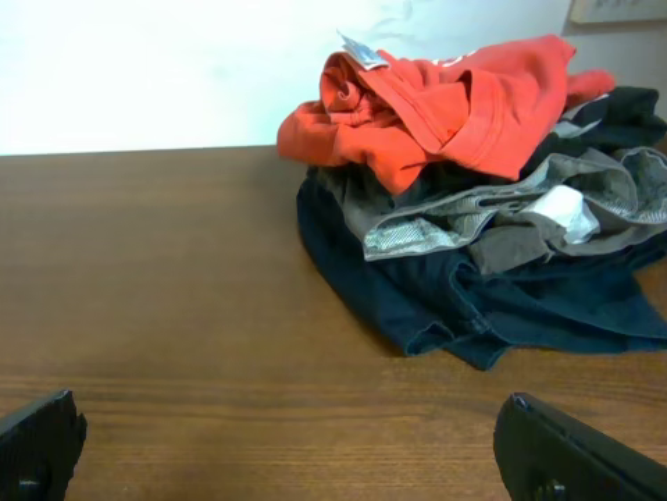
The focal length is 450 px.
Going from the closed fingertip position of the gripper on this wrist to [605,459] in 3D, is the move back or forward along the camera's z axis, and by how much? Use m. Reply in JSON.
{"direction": "back", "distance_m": 0.025}

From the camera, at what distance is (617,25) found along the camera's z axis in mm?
567

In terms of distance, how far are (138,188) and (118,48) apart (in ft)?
0.573

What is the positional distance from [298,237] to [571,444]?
1.200 ft

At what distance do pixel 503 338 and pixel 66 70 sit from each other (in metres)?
0.565

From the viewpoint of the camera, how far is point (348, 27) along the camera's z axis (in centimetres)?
53.3

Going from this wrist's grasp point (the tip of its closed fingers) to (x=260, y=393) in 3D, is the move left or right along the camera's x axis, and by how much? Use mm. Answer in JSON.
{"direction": "left", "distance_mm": 37}

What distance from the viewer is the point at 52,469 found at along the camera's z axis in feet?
0.260

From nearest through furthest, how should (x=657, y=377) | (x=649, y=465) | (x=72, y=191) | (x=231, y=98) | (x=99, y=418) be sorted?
(x=649, y=465) < (x=99, y=418) < (x=657, y=377) < (x=72, y=191) < (x=231, y=98)

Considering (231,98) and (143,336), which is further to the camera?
(231,98)

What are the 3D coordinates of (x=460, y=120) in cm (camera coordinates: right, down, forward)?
(8.4, -8.6, 30.9)

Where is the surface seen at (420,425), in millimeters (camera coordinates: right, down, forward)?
(51, 104, 275)

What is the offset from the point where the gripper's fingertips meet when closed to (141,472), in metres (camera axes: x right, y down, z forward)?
(-0.098, 0.090, 0.147)

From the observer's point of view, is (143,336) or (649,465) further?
(143,336)

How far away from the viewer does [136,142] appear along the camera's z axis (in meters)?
0.585

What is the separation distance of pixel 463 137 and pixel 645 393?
19.7 centimetres

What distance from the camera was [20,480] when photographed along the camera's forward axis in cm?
7.1

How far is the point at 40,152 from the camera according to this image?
579 millimetres

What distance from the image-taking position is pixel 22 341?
314 mm

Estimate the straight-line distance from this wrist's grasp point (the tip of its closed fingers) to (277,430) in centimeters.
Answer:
18.9

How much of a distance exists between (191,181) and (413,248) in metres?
0.306

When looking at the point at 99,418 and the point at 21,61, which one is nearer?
the point at 99,418

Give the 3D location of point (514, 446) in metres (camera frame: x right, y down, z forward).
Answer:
(0.036, 0.039, 0.093)

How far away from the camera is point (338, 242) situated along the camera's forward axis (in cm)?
38.1

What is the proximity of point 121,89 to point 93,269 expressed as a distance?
10.90 inches

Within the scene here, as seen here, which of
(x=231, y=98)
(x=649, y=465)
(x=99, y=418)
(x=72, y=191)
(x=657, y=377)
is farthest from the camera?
(x=231, y=98)

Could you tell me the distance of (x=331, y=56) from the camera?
349 mm
